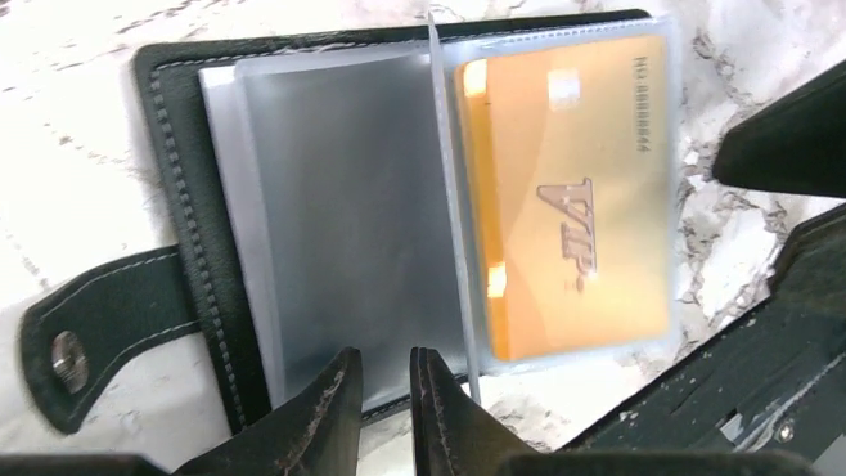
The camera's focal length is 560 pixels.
Q: What's the biggest dimension of the gold credit card, in metres?
A: 0.087
Q: Checking: how far is the gold credit card from my camera right now, in metres?
A: 0.150
